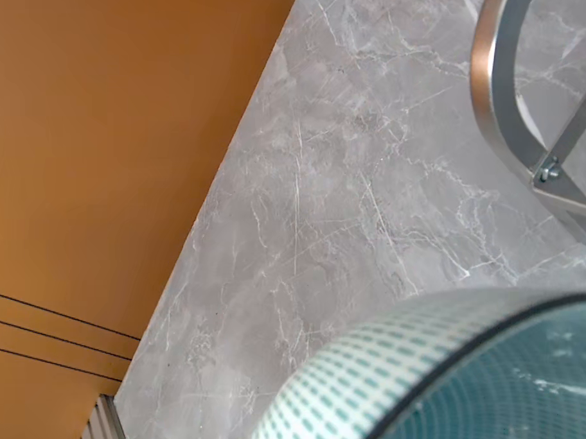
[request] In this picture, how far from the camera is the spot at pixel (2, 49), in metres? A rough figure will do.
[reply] about 0.53 m
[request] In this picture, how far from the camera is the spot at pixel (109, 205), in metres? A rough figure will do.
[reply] about 0.63 m
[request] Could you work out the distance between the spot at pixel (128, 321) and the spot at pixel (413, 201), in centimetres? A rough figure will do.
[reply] about 51 cm
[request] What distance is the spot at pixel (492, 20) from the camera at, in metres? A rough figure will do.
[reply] about 0.19 m
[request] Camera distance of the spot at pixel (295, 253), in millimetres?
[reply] about 442 mm
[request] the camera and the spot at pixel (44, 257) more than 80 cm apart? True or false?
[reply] false
